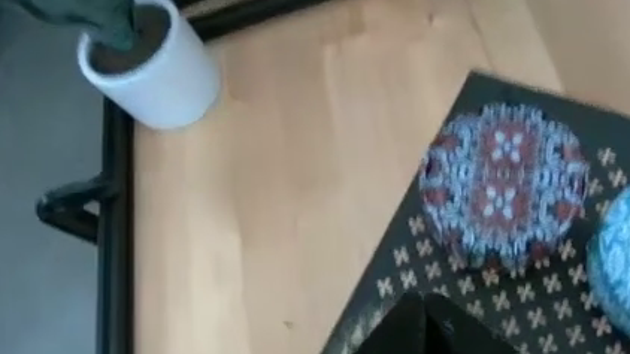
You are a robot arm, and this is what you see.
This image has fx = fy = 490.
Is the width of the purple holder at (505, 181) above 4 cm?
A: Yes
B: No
A: Yes
